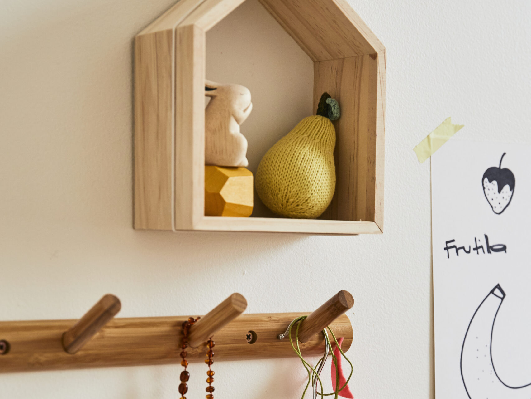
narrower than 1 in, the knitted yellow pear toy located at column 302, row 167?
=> Nope.
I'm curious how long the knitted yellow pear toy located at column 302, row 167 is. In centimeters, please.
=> Probably 10.6 cm.
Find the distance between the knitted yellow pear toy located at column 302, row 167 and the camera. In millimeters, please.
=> About 902 mm from the camera.
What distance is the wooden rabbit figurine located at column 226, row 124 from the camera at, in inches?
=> It's roughly 34.2 in from the lens.
